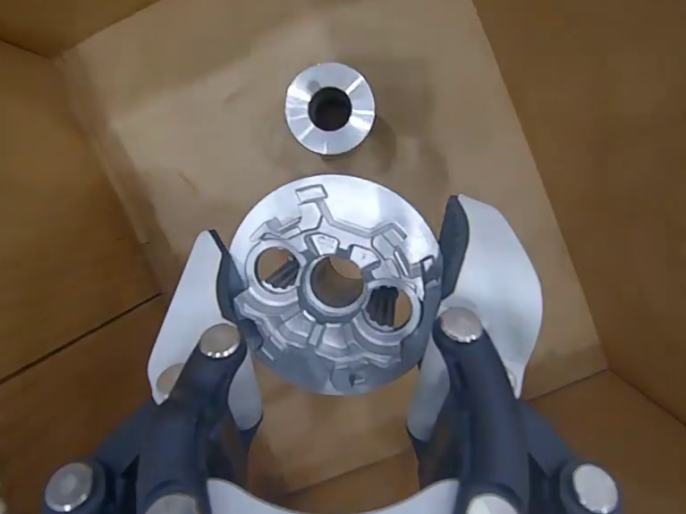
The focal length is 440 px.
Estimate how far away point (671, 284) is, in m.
0.163
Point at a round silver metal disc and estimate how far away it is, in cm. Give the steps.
Pixel: (331, 109)
Edge pixels: (330, 63), (330, 155)
Apparent size = 155 - 63 = 92 px
Physical size ≈ 3.9 cm
Distance from the camera = focal length × physical size / apparent size = 440 × 3.9 / 92 = 18.7 cm
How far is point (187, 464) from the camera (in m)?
0.069
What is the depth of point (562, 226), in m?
0.238
